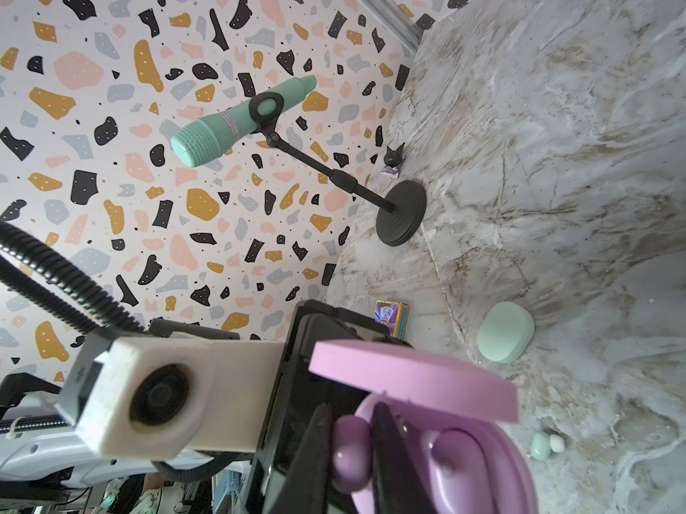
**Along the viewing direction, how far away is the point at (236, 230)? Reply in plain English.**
In this image, the depth of the point at (236, 230) is roughly 636 millimeters.

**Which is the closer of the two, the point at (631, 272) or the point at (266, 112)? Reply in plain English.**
Of the point at (631, 272) and the point at (266, 112), the lower depth value goes to the point at (631, 272).

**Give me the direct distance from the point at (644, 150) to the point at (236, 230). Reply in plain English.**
The estimated distance from the point at (236, 230) to the point at (644, 150) is 635 millimeters.

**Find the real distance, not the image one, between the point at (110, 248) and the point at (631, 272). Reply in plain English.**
The point at (631, 272) lies at a distance from the point at (110, 248) of about 745 millimeters.

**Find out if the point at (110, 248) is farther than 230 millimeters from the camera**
yep

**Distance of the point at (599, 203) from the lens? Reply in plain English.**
From the viewpoint of this photo, the point at (599, 203) is 265 millimeters away.

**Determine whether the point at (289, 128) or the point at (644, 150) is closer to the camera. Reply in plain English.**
When the point at (289, 128) and the point at (644, 150) are compared by distance to the camera, the closer is the point at (644, 150).

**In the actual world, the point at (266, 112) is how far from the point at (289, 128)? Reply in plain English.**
Straight-line distance, the point at (266, 112) to the point at (289, 128): 268 millimeters.

